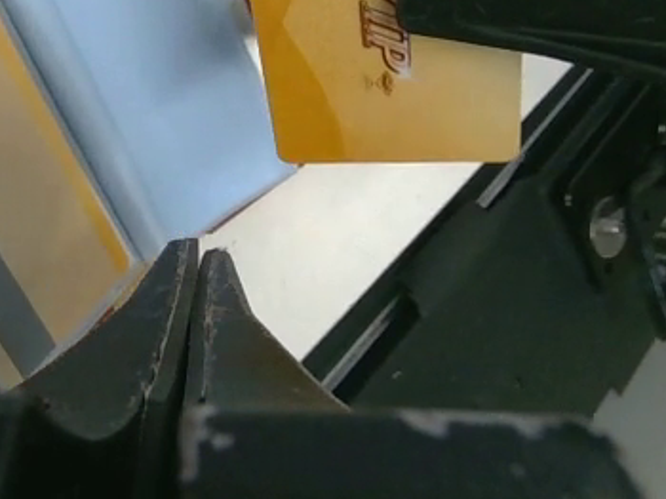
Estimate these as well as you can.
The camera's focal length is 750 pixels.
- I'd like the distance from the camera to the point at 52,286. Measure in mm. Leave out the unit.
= 187
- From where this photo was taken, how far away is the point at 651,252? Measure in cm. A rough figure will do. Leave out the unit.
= 40
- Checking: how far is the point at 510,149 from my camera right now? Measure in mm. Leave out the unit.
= 165
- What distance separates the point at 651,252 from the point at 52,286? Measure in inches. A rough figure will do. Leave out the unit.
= 12
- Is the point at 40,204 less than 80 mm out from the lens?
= No
